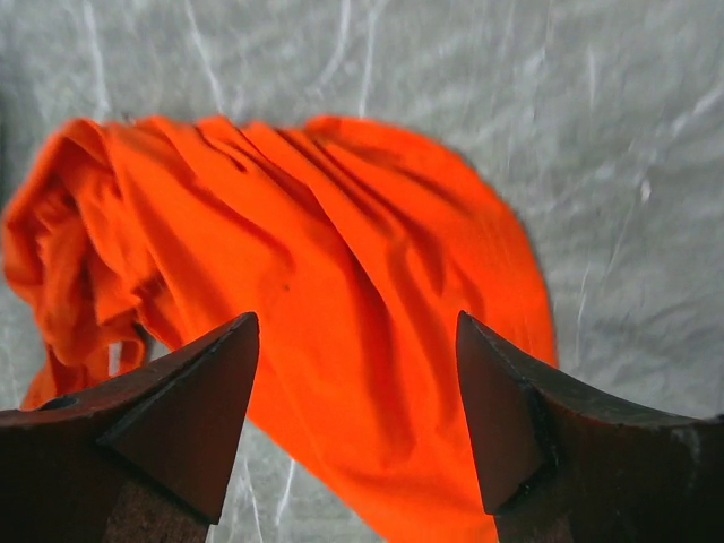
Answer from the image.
the point at (497, 421) camera depth - 3.8 inches.
depth to the point at (665, 253) - 7.8 inches.
the point at (20, 66) z distance from camera - 16.8 inches.
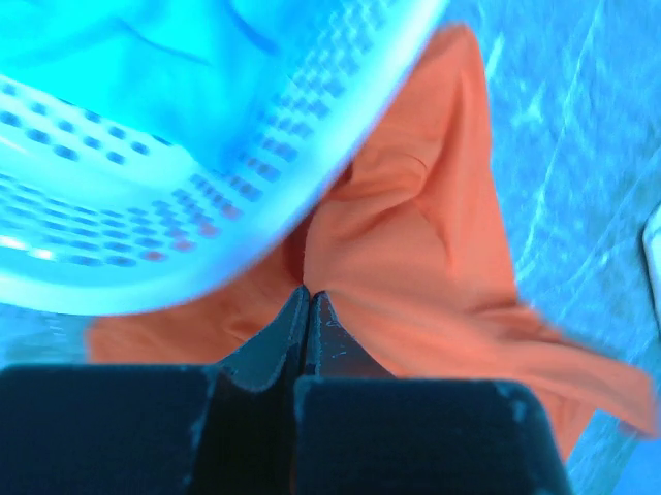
the point at (108, 120) camera depth - 7.6 inches.
depth to the point at (77, 330) - 8.6 inches.
the point at (329, 158) z distance from camera - 6.3 inches.
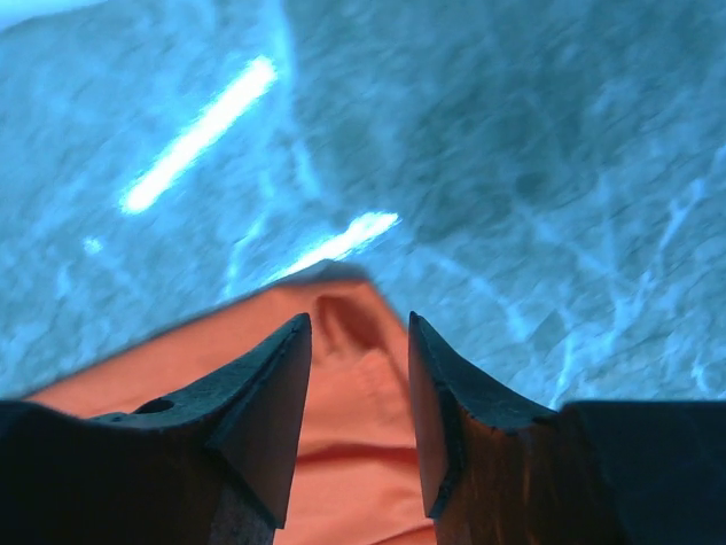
the point at (701, 47) camera depth - 4.9 inches.
depth to the point at (497, 395) - 3.2 inches.
the point at (356, 59) z distance from camera - 5.4 inches.
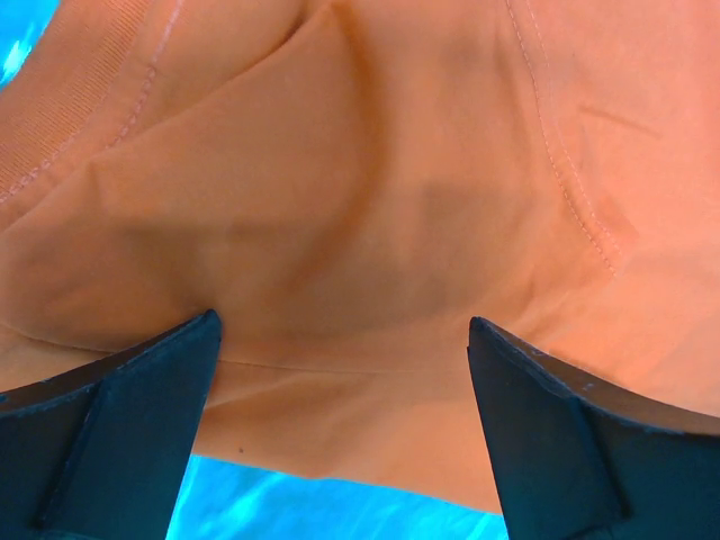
the point at (189, 295) camera depth - 5.5 inches.
depth to the point at (173, 353) - 4.5 inches.
the point at (118, 317) z distance from camera - 5.2 inches.
